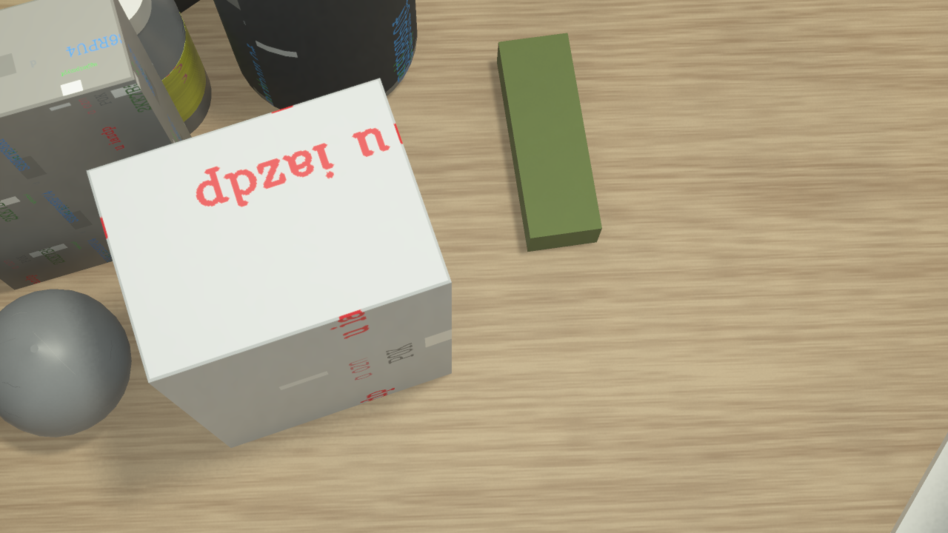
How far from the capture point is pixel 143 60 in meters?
0.465

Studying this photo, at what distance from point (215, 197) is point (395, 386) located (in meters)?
0.157

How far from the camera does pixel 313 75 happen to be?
1.776 ft

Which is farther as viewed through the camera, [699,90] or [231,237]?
[699,90]

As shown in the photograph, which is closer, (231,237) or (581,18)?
(231,237)

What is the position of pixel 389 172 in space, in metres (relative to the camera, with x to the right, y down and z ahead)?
(-0.026, -0.028, 0.424)

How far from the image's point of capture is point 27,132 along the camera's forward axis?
1.422 ft

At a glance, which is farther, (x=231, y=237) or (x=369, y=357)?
(x=369, y=357)

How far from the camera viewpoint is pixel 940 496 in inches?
21.78

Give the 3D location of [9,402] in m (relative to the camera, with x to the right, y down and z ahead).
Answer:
(-0.171, 0.050, 0.516)

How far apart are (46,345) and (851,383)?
0.315 meters

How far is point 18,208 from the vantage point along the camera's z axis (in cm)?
49.1

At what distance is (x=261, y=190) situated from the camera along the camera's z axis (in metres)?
0.422

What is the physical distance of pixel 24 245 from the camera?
52.8 centimetres

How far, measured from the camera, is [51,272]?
56.7 cm

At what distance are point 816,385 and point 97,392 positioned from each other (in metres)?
0.283

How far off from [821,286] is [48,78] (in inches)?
12.66
